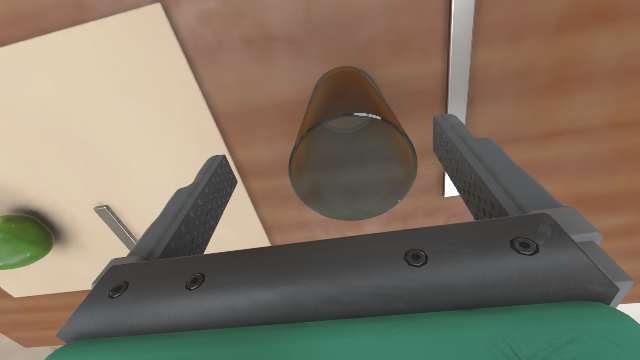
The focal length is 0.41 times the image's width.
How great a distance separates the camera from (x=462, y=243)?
58mm

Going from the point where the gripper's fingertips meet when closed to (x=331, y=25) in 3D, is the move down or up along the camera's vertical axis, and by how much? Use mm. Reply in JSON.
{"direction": "up", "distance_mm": 106}

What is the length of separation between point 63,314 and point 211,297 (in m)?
0.640

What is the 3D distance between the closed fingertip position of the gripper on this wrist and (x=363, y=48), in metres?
0.122

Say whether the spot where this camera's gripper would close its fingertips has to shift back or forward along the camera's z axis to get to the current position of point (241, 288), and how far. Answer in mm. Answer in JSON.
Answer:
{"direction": "back", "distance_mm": 91}

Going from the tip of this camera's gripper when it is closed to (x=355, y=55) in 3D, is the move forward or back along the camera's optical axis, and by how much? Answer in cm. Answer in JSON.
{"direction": "forward", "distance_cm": 7.7}

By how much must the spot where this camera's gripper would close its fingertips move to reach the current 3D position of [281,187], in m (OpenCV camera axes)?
(-0.047, 0.024, 0.158)

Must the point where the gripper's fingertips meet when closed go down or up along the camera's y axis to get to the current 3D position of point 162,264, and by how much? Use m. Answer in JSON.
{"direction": "down", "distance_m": 0.037}

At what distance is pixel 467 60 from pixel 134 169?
33.7 centimetres

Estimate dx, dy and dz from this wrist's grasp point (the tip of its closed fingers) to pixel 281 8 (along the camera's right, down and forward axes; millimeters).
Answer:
(-33, -116, 61)

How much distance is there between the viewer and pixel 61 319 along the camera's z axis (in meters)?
0.499

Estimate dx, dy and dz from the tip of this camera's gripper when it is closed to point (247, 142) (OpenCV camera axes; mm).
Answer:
(-77, -22, 128)

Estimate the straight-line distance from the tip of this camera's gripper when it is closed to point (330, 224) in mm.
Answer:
200

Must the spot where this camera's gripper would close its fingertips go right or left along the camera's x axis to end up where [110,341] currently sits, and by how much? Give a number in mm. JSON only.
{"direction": "left", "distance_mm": 47}

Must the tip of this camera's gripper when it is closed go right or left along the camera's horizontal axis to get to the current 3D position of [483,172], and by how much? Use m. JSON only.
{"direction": "right", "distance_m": 0.052}

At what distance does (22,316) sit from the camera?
499 millimetres

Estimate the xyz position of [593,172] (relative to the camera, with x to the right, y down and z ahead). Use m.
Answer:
(0.278, -0.008, 0.283)

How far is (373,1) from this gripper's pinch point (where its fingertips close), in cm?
13.5

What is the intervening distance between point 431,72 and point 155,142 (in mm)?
268

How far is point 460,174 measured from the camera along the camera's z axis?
0.110 meters
